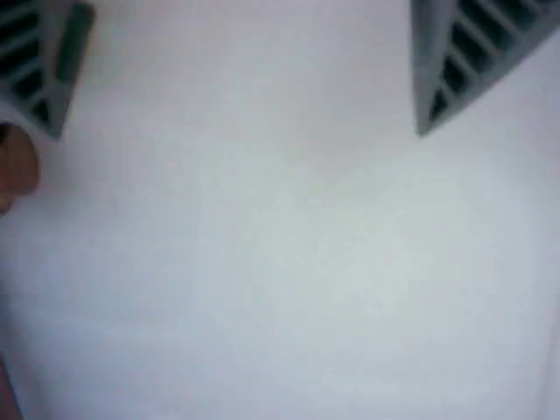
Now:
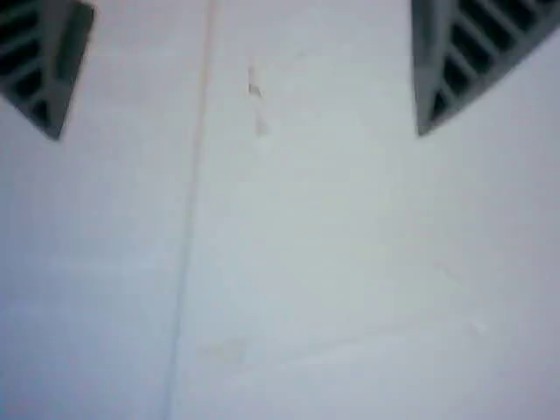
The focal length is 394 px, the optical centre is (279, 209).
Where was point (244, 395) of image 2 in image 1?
out of view
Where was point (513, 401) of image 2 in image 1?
out of view
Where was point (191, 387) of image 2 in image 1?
out of view
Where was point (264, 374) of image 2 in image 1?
out of view
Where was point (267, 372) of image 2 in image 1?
out of view
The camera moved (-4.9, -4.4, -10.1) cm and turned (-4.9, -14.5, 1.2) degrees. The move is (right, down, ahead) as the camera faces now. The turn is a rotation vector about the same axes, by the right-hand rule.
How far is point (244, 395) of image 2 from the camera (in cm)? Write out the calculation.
Same point in image 1: out of view, so can't triangulate
Depth ≈ 24.9 cm
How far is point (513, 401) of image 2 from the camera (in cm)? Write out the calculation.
Same point in image 1: out of view, so can't triangulate
Depth ≈ 23.6 cm
